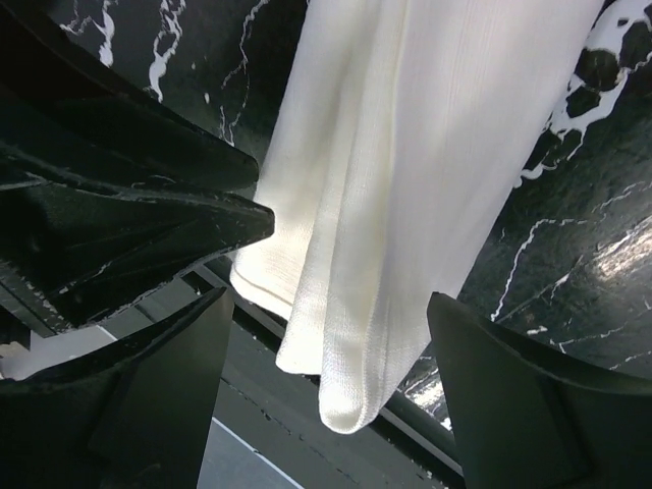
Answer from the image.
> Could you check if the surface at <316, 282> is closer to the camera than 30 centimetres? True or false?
True
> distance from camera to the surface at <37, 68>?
11.0 centimetres
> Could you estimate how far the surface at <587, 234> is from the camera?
15.5 centimetres
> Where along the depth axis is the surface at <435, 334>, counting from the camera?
13.8 centimetres
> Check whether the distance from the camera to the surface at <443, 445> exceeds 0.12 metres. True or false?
True
